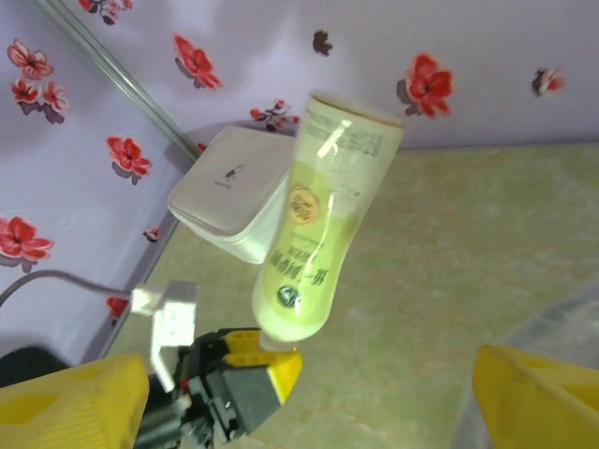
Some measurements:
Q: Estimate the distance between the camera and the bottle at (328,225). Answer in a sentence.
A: The estimated depth of the bottle at (328,225) from the camera is 9 inches.
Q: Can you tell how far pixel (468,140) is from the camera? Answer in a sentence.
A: Judging by eye, pixel (468,140) is 24 inches from the camera.
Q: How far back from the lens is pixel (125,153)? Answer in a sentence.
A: Judging by eye, pixel (125,153) is 32 inches from the camera.
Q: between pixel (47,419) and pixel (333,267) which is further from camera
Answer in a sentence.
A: Of the two, pixel (47,419) and pixel (333,267), the farther is pixel (333,267).
